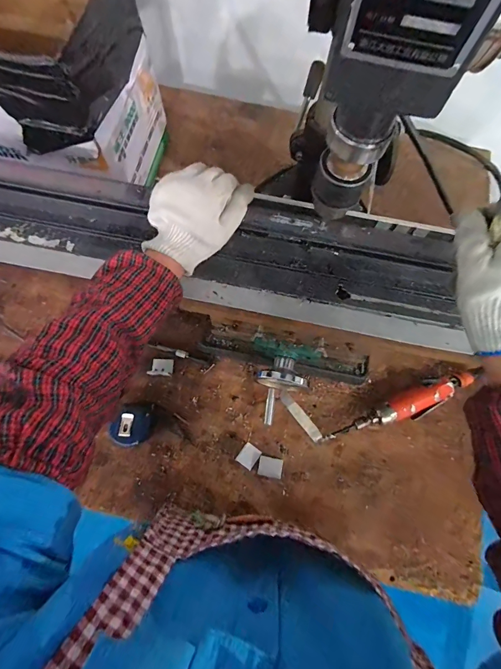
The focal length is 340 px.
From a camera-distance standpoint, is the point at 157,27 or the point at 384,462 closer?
the point at 384,462

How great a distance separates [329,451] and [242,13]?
0.901 m

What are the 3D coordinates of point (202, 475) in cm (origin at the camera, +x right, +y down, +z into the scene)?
(-8.0, 23.4, 56.4)

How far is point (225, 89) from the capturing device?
0.874 metres

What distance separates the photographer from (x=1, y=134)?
20.05 inches

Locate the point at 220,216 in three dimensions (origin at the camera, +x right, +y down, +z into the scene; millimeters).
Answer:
(-34, -137, 393)

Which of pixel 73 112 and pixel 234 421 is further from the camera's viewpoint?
pixel 234 421

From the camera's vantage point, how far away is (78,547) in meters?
0.224

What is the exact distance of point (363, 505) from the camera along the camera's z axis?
21.65 inches

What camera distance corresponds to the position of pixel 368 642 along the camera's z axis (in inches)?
8.36

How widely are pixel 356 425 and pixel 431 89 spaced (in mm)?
484

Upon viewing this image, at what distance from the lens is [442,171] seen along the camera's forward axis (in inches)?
28.38

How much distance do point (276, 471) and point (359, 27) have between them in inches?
21.46

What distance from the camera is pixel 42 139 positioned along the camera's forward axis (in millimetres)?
503

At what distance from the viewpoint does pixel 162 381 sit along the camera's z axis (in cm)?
60.2

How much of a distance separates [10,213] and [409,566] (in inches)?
31.13

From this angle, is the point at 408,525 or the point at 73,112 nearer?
the point at 73,112

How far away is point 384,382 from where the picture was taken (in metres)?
0.619

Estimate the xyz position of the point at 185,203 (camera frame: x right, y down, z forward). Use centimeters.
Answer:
(-7.3, -14.6, 38.1)

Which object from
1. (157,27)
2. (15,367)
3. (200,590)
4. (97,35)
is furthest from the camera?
(157,27)

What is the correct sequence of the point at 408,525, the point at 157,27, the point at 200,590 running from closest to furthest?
the point at 200,590 < the point at 408,525 < the point at 157,27

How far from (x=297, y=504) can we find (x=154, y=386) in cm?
30.8

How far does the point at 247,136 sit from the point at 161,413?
0.670m
